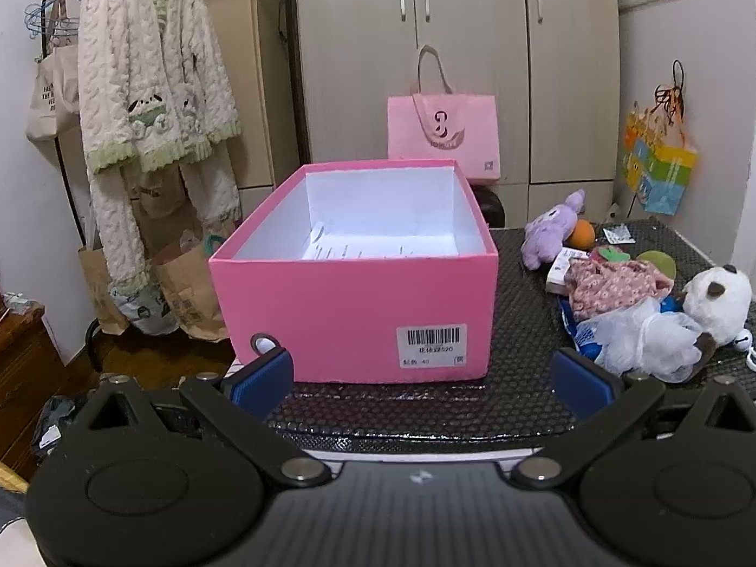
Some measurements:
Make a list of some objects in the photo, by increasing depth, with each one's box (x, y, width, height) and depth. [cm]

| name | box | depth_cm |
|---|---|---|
| pink cardboard box | [210, 160, 288, 223] | 26.5 |
| white panda plush toy | [683, 265, 69, 82] | 28.9 |
| pink fabric scrunchie | [565, 259, 109, 63] | 33.7 |
| small white box | [546, 247, 43, 49] | 41.0 |
| purple plush toy | [522, 190, 63, 80] | 46.3 |
| orange ball | [565, 219, 31, 32] | 49.0 |
| yellow blue gift bag | [620, 61, 78, 154] | 87.9 |
| brown paper bag | [152, 243, 77, 99] | 105.9 |
| brown paper bag | [79, 248, 50, 87] | 108.9 |
| pink tote bag | [387, 44, 113, 139] | 110.3 |

